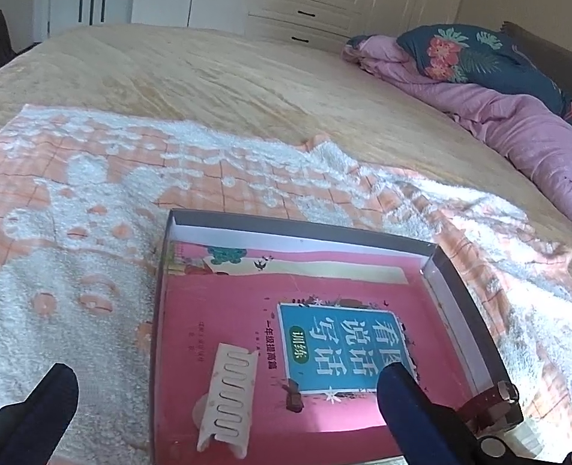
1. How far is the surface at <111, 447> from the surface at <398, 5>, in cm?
Approximately 301.9cm.
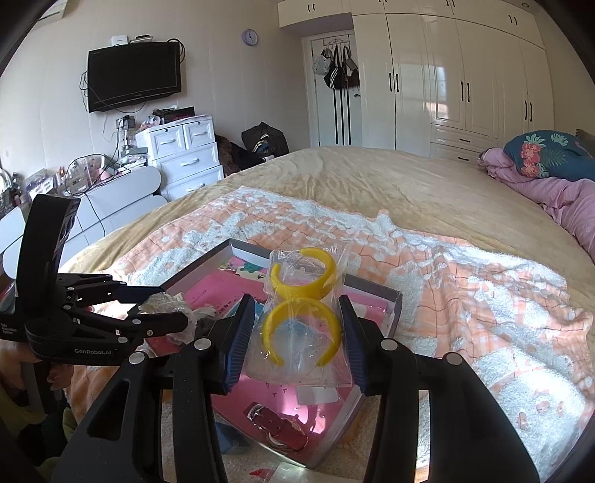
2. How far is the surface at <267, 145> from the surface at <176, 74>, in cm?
Approximately 117.0cm.
